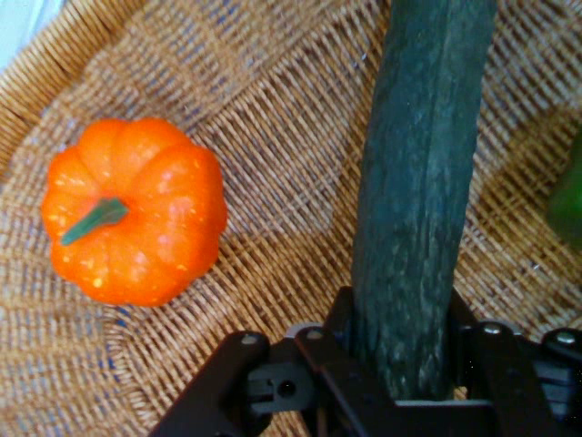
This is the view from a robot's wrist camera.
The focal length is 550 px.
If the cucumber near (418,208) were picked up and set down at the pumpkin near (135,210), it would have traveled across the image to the left.
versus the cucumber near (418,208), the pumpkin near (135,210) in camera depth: farther
